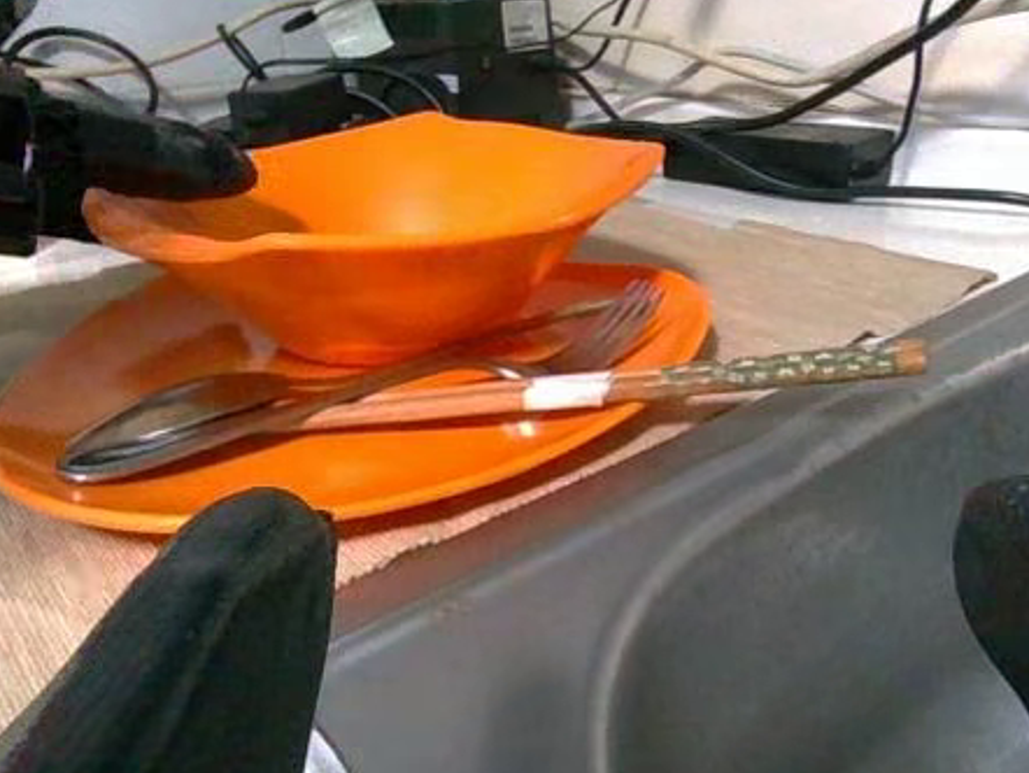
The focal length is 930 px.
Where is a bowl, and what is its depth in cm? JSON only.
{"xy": [382, 240], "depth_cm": 25.2}
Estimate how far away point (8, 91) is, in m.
0.299
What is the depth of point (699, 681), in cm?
24.7
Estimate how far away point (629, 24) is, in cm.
68.5
